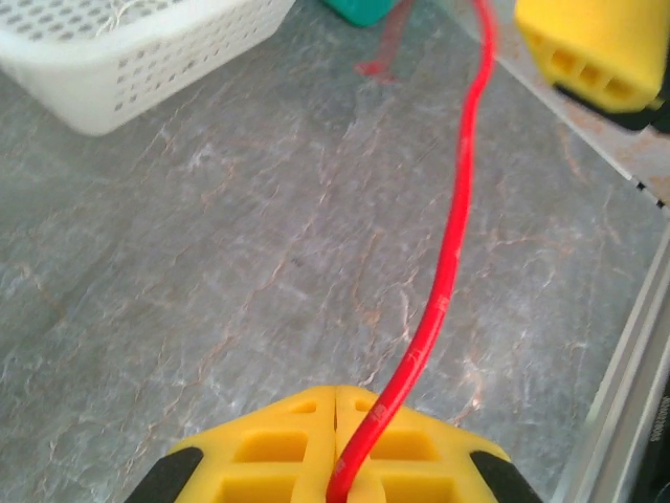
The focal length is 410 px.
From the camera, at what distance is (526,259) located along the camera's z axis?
0.347 metres

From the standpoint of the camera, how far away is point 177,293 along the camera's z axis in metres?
0.247

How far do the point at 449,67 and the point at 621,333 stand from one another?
300 mm

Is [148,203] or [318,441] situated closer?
[318,441]

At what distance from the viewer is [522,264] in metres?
0.344

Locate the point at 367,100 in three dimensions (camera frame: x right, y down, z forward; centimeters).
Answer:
(3.4, -13.6, 36.7)

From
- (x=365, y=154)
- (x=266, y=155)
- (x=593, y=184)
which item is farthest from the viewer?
(x=593, y=184)

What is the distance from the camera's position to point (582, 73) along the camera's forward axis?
16.1cm

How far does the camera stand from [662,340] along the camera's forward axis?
0.360 metres

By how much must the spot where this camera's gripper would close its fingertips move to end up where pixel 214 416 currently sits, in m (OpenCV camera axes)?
(-0.065, 0.056, 0.132)

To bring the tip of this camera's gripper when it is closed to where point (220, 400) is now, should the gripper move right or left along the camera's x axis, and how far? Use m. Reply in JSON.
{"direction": "left", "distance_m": 0.063}

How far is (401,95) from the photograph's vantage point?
38.4 centimetres

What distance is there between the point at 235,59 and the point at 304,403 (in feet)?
1.072

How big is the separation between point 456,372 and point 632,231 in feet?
0.887

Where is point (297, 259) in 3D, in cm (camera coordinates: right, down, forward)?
(-2.2, 0.5, 28.1)

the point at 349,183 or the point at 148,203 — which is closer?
the point at 148,203

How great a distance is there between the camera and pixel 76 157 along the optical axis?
0.261m

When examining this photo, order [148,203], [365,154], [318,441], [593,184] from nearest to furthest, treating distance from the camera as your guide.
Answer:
[318,441] → [148,203] → [365,154] → [593,184]

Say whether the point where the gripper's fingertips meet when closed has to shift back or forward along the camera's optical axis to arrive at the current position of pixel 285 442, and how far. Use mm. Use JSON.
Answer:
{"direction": "back", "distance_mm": 21}

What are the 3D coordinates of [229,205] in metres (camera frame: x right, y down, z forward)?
(-0.068, -0.032, 0.282)

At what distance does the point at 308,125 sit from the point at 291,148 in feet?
0.097

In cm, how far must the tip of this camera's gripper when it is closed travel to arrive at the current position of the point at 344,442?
2.8

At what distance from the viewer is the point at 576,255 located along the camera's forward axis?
0.368 m

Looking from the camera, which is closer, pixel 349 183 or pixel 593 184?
pixel 349 183

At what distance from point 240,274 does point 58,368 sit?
10.9 cm

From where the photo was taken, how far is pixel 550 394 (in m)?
0.299
